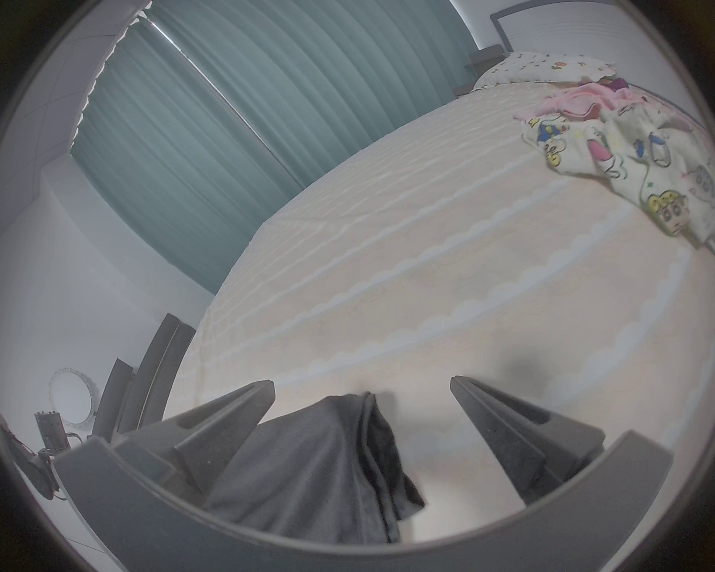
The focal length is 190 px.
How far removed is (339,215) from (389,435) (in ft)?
1.241

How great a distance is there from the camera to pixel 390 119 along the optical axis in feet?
3.450

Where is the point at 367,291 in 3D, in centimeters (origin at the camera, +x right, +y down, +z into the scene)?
(1.1, 0.5, 20.3)

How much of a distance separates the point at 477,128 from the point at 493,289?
44.6 centimetres

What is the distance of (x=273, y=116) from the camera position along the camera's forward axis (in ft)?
3.157

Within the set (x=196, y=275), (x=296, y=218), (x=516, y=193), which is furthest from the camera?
(x=196, y=275)

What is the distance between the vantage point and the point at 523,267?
120 mm

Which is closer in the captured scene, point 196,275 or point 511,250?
point 511,250

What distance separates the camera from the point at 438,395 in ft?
0.350

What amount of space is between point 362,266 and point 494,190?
18.5cm

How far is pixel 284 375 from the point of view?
0.193 meters

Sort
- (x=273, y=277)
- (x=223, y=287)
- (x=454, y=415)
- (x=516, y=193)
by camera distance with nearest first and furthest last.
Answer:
(x=454, y=415)
(x=516, y=193)
(x=273, y=277)
(x=223, y=287)

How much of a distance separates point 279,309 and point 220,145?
1.552 m

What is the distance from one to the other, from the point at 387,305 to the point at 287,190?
1494mm

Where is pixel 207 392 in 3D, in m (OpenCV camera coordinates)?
(-0.269, 0.191, 0.267)

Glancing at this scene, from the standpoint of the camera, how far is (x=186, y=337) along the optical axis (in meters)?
1.471

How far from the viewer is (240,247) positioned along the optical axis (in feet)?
5.335

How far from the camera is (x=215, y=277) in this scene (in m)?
1.807

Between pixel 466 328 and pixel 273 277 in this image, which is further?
pixel 273 277

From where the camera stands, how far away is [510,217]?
5.94 inches

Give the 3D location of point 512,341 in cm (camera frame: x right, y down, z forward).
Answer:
(9.8, 3.5, 9.9)

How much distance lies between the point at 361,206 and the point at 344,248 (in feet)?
0.399

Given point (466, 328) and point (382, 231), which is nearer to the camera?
point (466, 328)
